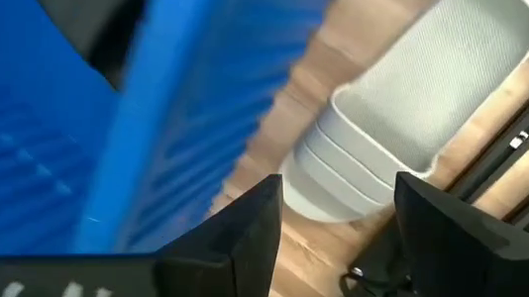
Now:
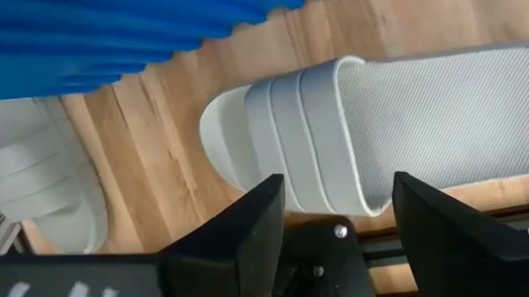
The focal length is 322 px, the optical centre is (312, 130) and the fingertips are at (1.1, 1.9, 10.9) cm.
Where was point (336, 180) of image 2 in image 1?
[384, 169]
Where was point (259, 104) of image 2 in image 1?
[305, 156]
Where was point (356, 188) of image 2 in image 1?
[400, 166]
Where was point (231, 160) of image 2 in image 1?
[315, 205]
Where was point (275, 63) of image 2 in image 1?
[298, 122]
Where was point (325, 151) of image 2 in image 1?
[363, 156]
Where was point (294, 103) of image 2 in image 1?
[325, 141]
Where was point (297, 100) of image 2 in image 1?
[325, 138]
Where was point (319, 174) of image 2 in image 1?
[371, 173]
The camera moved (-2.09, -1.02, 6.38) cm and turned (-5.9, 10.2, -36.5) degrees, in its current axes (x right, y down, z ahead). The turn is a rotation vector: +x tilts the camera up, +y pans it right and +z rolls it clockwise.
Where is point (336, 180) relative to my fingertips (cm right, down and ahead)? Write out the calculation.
In image 1: (384, 169)
Lens distortion: small
With the camera's turn undone = (384, 169) rotated by (5.9, -10.2, 36.5) degrees = (303, 154)
Disparity in x = 303 − 336 = -33 px
Pixels from centre = 303 − 312 = -9 px
Depth = (focal length × move right − pixels from centre × move ahead) / disparity = (322 × (-2.09) − (-9) × 6.38) / (-33) = (-672.98 − (-57.42)) / (-33) = -615.56 / (-33) = 18.7 cm
Right of the camera = (x − centre x) × depth / focal length = (336 − 312) × 18.7 / 322 = 1.4 cm
Down from the camera = (y − centre y) × depth / focal length = (180 − 130) × 18.7 / 322 = 2.9 cm
Offset = (right, down, depth) − fingertips = (1.4, 2.9, 18.7) − (1.1, 1.9, 10.9) = (0.3, 1.0, 7.8) cm
Between the fingers? no
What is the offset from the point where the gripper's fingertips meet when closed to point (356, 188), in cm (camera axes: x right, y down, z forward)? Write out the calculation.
In image 1: (400, 166)
Lens distortion: small
With the camera's turn undone = (400, 166) rotated by (5.9, -10.2, 36.5) degrees = (317, 160)
Disparity in x = 317 − 356 = -39 px
Pixels from centre = 317 − 312 = 5 px
Depth = (focal length × move right − pixels from centre × move ahead) / disparity = (322 × (-2.09) − 5 × 6.38) / (-39) = (-672.98 − 31.9) / (-39) = -704.88 / (-39) = 18.1 cm
Right of the camera = (x − centre x) × depth / focal length = (356 − 312) × 18.1 / 322 = 2.5 cm
Down from the camera = (y − centre y) × depth / focal length = (188 − 130) × 18.1 / 322 = 3.3 cm
Offset = (right, down, depth) − fingertips = (2.5, 3.3, 18.1) − (1.1, 1.9, 10.9) = (1.4, 1.4, 7.2) cm
Between the fingers? no
